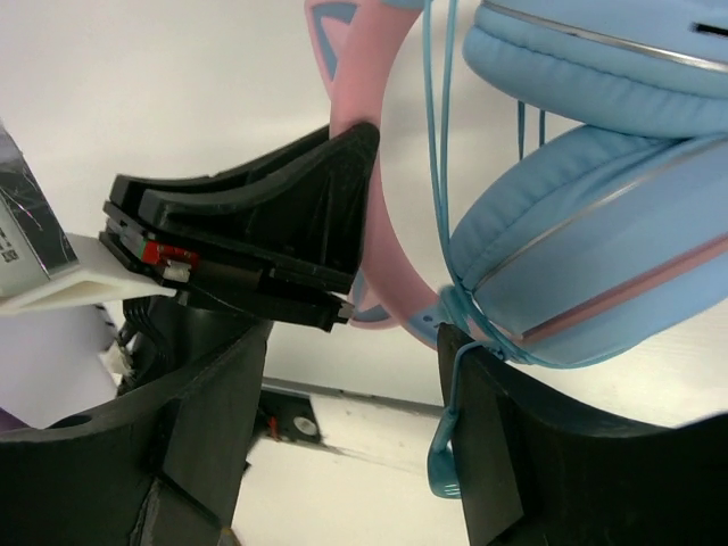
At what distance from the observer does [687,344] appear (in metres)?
0.315

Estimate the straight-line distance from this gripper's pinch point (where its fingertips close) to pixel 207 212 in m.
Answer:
0.072

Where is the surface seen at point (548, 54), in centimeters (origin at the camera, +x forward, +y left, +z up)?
(12.4, -5.1, 6.2)

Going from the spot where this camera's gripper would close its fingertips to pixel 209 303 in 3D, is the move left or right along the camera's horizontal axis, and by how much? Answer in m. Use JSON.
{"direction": "left", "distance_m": 0.054}

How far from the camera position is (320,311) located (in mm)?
208

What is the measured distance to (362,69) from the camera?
21.0cm

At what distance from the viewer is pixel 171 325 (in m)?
0.192

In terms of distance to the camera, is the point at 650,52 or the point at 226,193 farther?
the point at 226,193

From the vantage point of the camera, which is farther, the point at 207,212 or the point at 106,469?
the point at 207,212

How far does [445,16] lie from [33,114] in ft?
1.438

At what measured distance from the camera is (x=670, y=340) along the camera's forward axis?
1.045 feet

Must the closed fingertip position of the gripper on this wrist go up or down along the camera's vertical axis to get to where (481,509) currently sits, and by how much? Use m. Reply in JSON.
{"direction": "down", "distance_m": 0.032}

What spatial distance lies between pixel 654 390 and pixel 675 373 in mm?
22

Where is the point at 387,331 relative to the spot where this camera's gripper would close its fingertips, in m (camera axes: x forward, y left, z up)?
(0.274, -0.025, -0.033)

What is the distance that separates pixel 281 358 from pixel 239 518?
18.40 inches

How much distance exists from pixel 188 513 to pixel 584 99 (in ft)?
0.456

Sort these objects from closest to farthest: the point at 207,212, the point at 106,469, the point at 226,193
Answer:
the point at 106,469 → the point at 207,212 → the point at 226,193

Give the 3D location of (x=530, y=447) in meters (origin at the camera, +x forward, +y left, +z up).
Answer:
(0.068, -0.025, -0.026)

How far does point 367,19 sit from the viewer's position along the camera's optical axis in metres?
0.198

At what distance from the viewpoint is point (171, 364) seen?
194 mm

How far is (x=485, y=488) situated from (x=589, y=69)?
0.109 m

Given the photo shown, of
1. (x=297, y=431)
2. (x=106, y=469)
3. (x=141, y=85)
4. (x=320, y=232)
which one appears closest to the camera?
(x=106, y=469)

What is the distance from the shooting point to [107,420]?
7.3cm

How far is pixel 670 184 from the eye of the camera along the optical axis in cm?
11.8

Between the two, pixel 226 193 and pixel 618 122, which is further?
pixel 226 193

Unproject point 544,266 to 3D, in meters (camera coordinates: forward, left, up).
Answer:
(0.133, -0.053, 0.003)

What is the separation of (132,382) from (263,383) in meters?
0.362
